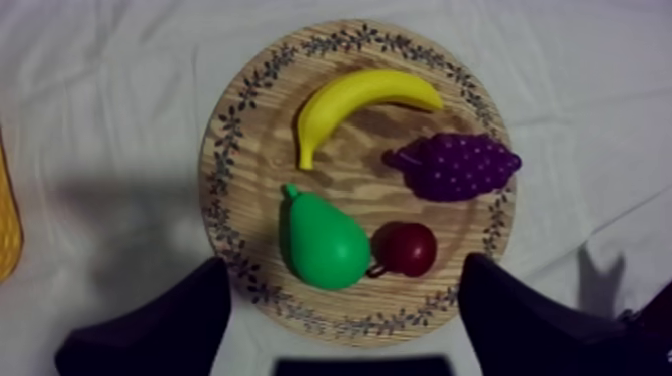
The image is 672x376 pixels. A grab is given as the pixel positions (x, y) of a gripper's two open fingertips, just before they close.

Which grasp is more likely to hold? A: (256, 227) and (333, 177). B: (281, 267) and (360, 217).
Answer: B

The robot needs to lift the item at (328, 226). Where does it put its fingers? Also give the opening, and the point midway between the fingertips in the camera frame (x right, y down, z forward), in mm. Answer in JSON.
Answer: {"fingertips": [[277, 236], [372, 233]], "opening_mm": 83, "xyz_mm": [-8, 37, 330]}

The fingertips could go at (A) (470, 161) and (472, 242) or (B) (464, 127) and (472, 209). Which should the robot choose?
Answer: B

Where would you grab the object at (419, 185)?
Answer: [[455, 129], [462, 211]]

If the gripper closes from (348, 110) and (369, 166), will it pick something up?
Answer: No

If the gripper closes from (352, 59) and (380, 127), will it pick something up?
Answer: Yes

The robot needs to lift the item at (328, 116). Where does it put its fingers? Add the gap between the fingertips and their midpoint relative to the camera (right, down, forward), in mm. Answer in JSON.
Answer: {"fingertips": [[342, 71], [366, 120]], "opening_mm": 54, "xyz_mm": [18, -92, 368]}

